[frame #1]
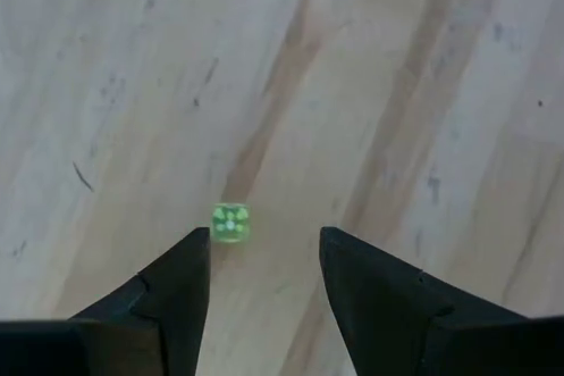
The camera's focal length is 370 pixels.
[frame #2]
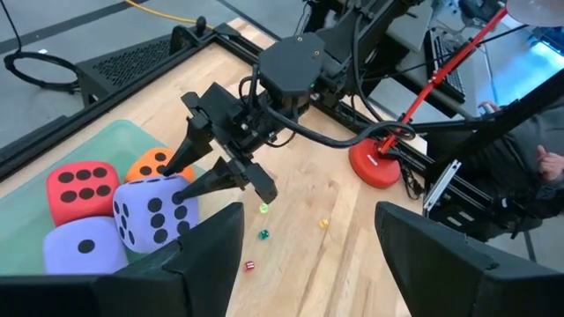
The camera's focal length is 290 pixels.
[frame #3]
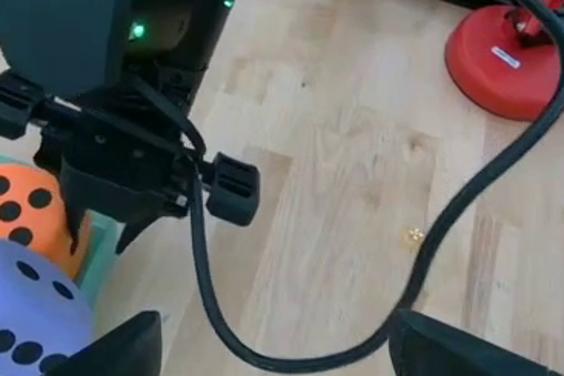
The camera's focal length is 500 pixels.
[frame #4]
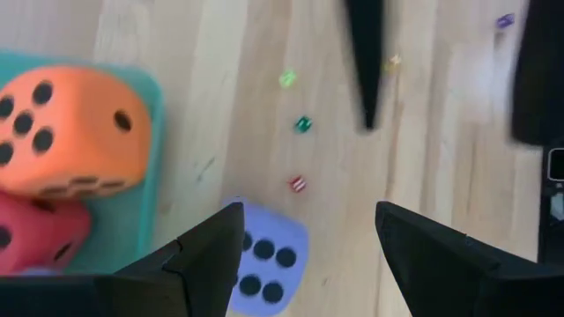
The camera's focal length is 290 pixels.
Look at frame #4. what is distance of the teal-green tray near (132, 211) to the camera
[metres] 0.274 m
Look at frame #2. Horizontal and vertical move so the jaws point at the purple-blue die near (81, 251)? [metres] left 0.251 m, down 0.159 m
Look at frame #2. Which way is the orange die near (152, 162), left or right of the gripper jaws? left
